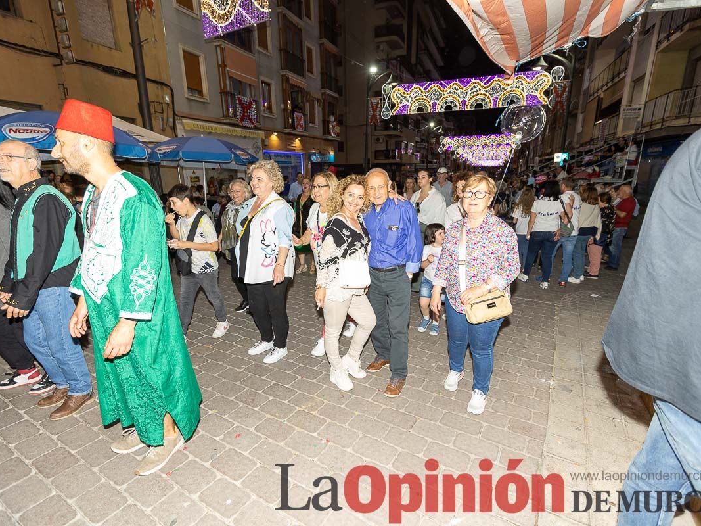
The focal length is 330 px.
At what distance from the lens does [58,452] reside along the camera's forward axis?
2.76 m

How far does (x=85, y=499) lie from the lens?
2.35 meters

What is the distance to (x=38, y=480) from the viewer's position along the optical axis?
2490 millimetres

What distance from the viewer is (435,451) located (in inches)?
110

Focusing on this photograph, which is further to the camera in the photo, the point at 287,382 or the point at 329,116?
the point at 329,116

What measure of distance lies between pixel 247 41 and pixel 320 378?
21.0 m

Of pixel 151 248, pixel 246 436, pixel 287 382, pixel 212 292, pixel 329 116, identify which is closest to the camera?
pixel 151 248

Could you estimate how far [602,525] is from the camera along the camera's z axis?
7.23 ft

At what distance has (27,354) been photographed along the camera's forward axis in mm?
3605

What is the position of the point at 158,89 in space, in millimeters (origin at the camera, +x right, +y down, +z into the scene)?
(-7892, -7114, 13540)

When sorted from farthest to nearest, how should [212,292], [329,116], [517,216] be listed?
[329,116], [517,216], [212,292]

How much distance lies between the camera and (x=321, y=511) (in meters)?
2.31

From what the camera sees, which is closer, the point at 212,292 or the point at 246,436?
the point at 246,436

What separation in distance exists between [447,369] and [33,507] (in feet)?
12.6

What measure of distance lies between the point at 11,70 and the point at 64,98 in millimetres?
1362

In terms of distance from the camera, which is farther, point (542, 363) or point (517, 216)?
point (517, 216)

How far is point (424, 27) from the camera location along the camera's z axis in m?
52.6

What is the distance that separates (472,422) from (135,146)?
765 cm

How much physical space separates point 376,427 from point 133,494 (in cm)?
195

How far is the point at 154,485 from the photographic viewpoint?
2471 millimetres

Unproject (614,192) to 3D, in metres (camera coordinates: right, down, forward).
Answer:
(7.80, -2.07, 10.02)

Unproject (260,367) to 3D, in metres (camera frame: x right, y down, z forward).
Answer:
(-1.12, 1.28, 4.11)

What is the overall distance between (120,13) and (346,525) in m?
16.8
